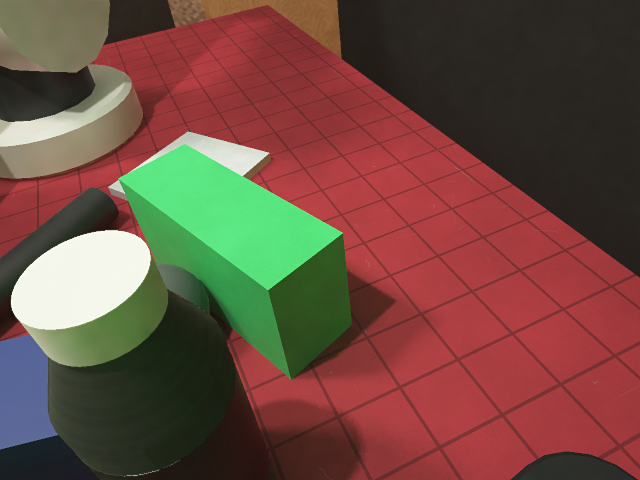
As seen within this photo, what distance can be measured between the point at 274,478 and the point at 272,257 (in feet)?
0.27

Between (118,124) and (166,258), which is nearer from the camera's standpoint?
(166,258)

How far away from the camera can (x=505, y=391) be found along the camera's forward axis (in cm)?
20.5

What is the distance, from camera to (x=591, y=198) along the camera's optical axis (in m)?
0.39

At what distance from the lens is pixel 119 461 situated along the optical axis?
0.389 ft

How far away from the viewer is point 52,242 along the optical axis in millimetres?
276

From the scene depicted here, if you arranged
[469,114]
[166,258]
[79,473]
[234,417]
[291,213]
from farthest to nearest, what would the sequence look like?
[469,114] > [166,258] > [291,213] > [79,473] > [234,417]

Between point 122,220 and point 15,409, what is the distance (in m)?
0.17

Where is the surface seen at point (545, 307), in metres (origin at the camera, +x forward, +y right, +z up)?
(0.235, 0.107, -0.032)

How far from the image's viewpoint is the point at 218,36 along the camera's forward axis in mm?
561

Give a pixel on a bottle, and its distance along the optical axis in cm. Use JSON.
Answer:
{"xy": [136, 367], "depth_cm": 11.2}

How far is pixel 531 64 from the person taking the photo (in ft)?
1.29

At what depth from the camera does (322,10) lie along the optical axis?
4.696ft

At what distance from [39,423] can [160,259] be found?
12.3cm

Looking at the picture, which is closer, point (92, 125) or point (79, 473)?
point (79, 473)

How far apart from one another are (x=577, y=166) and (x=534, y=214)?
5.37 inches

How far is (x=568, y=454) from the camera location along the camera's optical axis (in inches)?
6.86

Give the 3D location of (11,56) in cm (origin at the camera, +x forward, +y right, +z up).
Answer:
(31.7, -19.7, 11.7)
